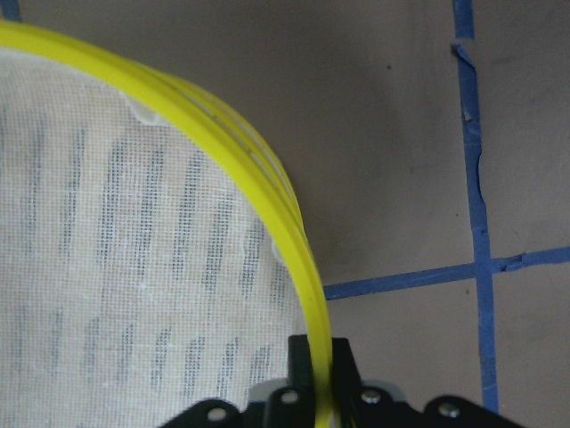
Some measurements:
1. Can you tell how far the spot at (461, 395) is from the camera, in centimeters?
27.3 cm, roughly.
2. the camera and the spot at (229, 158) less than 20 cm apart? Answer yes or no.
Yes
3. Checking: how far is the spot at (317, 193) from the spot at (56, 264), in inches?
Looks like 5.6 in.
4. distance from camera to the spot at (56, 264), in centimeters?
About 15.2 cm from the camera.
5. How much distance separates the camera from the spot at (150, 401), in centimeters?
Its depth is about 16.1 cm.
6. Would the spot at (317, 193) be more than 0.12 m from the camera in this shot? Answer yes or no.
Yes
